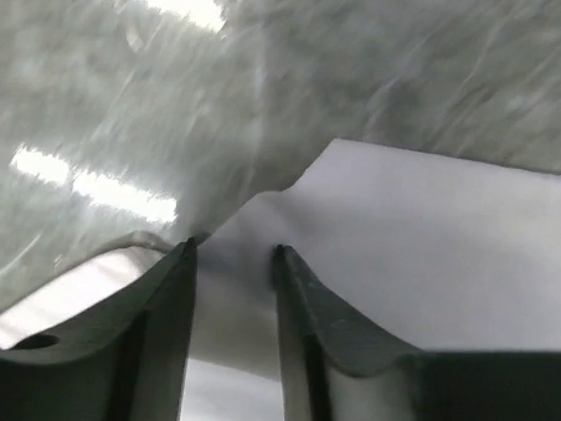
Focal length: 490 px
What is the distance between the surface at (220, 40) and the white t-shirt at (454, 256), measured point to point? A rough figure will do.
about 4 inches
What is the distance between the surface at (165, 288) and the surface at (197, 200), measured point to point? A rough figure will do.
about 2 inches
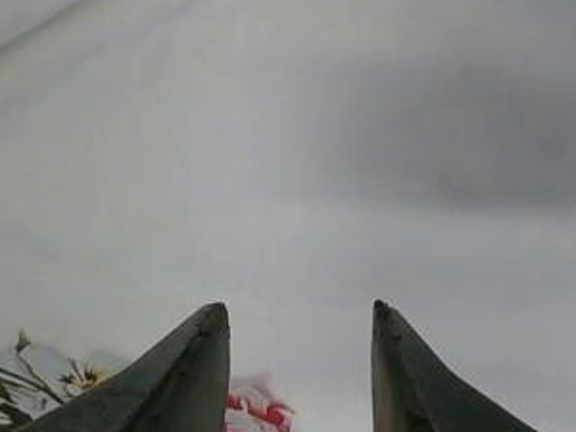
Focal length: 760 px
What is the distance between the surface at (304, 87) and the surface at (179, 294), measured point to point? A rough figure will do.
about 3 inches
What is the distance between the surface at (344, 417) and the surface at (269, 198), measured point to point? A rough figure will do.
about 3 inches
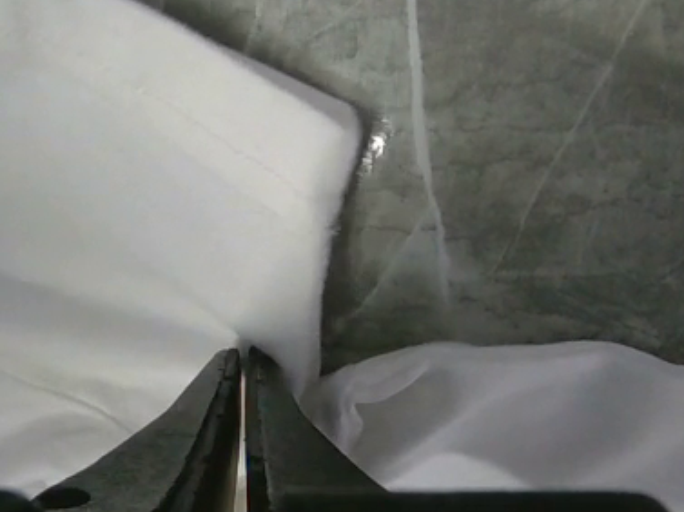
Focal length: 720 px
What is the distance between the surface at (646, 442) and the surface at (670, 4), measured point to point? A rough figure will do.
about 3 inches
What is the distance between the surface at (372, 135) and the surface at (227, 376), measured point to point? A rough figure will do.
about 2 inches
